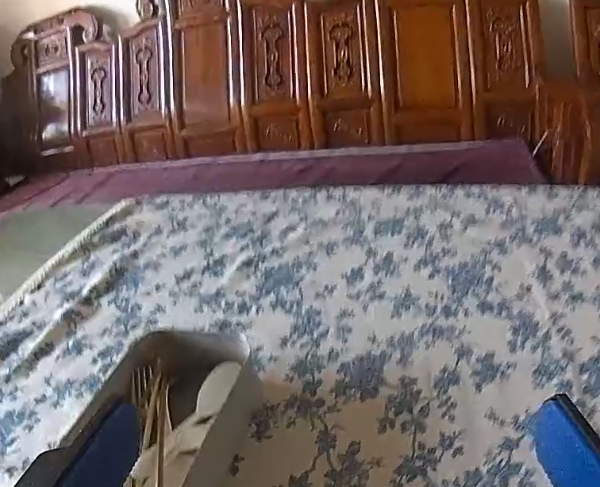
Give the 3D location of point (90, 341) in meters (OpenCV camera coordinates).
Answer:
(-0.257, 0.116, 0.551)

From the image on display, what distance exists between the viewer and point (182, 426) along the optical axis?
390 mm

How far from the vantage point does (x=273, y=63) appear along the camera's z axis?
147.3 cm

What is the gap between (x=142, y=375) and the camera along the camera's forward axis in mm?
437

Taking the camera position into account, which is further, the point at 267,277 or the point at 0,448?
the point at 267,277

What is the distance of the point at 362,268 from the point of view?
0.61 meters

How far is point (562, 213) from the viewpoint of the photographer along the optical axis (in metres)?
0.67

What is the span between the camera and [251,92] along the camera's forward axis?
1.51 m

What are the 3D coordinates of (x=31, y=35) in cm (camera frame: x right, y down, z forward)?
(-114.7, -88.4, 171.0)

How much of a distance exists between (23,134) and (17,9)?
56.5 centimetres

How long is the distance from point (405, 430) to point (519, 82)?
122.1 centimetres

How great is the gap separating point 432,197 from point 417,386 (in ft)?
1.40

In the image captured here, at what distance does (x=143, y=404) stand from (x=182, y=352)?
6.7 cm

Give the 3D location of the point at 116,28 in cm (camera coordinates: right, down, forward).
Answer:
(-70.9, -82.0, 164.5)

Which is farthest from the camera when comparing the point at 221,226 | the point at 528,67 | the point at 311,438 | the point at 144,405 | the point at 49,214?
the point at 528,67

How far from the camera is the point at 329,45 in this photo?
1.41 meters

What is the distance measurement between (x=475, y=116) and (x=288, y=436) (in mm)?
1199

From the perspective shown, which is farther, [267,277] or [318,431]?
[267,277]

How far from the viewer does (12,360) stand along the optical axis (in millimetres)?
536

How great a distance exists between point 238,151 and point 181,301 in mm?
1048

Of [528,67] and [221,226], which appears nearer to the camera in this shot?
[221,226]

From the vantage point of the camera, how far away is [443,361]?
0.44 metres

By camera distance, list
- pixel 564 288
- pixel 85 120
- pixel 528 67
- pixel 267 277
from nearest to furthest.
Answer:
1. pixel 564 288
2. pixel 267 277
3. pixel 528 67
4. pixel 85 120
